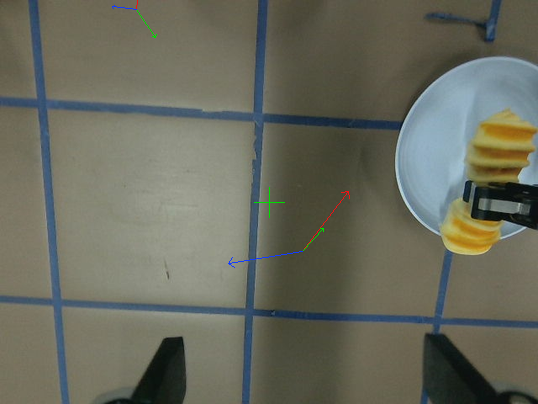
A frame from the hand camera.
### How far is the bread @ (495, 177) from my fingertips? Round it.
0.31 meters

